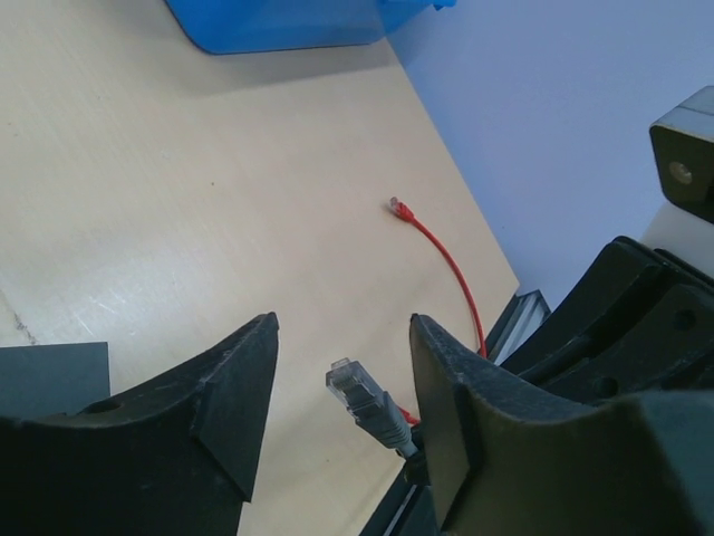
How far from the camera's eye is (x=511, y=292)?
0.678 m

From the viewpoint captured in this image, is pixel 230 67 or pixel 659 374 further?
pixel 230 67

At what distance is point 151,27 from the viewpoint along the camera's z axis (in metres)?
0.362

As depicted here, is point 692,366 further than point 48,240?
No

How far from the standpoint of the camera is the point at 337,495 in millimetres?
339

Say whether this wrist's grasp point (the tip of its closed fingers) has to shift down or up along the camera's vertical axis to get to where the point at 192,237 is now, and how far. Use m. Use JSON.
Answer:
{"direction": "up", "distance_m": 0.044}

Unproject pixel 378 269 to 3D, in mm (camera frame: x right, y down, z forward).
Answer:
(20, -5, 467)

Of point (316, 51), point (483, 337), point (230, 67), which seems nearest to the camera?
point (230, 67)

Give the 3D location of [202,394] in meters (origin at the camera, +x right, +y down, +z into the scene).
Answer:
(-0.029, 0.022, 0.079)

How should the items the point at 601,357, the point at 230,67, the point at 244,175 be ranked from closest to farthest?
the point at 601,357 → the point at 244,175 → the point at 230,67

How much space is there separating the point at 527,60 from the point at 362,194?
0.327 m

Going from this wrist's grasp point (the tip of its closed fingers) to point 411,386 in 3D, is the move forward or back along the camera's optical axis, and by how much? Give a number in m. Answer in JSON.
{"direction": "back", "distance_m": 0.066}

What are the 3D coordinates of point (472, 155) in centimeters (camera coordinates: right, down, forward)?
(17.6, -18.5, 68.2)

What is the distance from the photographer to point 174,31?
37.8cm

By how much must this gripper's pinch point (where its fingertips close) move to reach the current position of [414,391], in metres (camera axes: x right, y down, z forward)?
(0.016, 0.005, -0.069)

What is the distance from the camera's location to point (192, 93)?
1.211ft

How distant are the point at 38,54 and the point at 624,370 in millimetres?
383

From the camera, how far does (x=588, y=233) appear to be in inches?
25.48

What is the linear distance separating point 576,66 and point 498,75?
0.102 meters

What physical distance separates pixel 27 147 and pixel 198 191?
109 millimetres

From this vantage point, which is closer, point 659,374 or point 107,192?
point 659,374

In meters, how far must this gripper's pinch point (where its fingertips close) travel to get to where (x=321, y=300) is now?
0.248

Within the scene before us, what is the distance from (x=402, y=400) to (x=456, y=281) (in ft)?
1.675

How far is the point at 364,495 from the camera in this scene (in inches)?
14.09

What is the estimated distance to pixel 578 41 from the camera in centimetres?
56.1

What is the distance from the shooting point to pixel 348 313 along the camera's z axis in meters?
0.414
